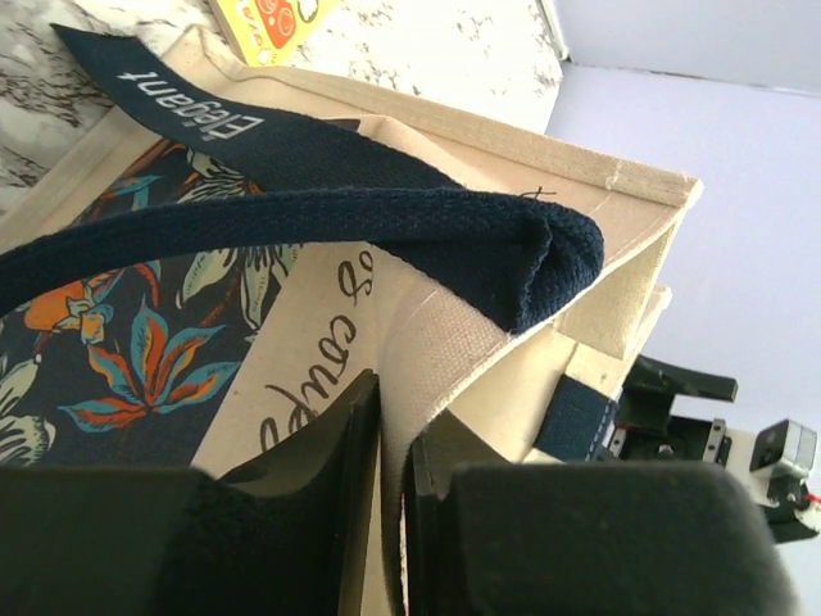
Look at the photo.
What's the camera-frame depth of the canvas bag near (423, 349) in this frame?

10.4 cm

